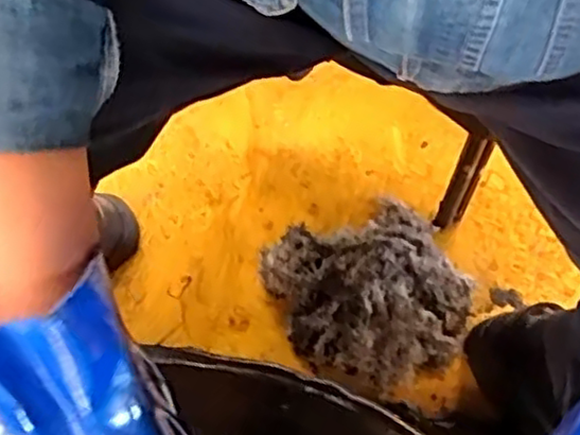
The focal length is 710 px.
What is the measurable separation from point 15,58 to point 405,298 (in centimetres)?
49.0

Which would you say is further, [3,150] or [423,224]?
[423,224]

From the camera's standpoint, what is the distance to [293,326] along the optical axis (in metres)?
0.733

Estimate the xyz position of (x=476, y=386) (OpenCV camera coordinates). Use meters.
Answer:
(0.196, 0.177, 0.740)

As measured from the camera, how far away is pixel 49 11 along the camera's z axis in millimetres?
288

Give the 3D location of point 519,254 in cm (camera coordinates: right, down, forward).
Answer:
(25.9, 4.1, 79.6)

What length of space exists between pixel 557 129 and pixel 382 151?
1.356 feet

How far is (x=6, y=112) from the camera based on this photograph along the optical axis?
27.8cm

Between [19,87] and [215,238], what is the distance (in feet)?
1.685

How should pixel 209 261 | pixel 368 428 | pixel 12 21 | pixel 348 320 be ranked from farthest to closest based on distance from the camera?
pixel 209 261, pixel 348 320, pixel 368 428, pixel 12 21

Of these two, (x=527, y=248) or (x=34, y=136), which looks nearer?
(x=34, y=136)

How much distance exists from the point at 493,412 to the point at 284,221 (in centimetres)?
30.0

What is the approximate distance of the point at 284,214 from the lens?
800 millimetres

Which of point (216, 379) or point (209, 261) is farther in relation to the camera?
point (209, 261)

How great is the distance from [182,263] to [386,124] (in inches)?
11.28

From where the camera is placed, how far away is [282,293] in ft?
2.378

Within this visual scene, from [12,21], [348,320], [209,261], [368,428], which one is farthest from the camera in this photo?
[209,261]

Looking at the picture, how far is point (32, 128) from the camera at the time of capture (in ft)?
0.946

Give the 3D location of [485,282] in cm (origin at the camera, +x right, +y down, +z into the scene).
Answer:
(21.6, 7.2, 78.1)

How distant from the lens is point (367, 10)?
0.275m

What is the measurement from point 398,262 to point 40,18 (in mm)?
486

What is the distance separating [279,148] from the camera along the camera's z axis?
81.6 centimetres

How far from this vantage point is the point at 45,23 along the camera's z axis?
0.286 metres
